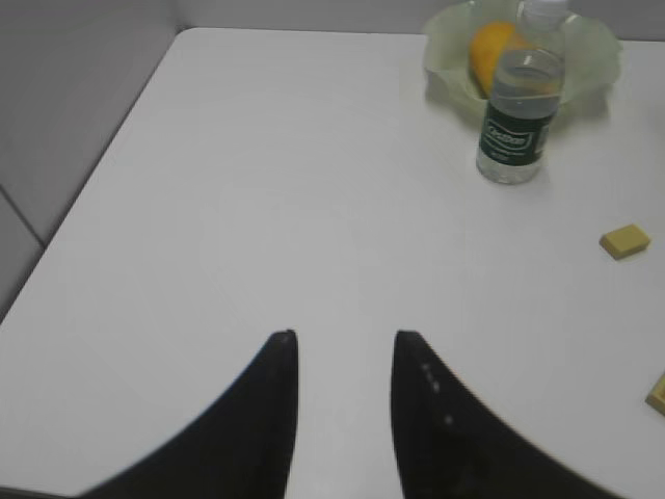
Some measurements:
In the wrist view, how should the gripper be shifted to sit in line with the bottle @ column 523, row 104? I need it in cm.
right 15.3, then up 1.7
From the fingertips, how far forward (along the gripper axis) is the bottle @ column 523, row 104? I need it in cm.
33.4
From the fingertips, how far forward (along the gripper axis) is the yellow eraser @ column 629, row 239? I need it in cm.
29.3
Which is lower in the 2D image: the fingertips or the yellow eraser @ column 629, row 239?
the fingertips
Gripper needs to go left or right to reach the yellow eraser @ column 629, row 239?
right
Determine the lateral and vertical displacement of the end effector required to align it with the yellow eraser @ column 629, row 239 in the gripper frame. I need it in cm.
right 23.9, then down 8.6
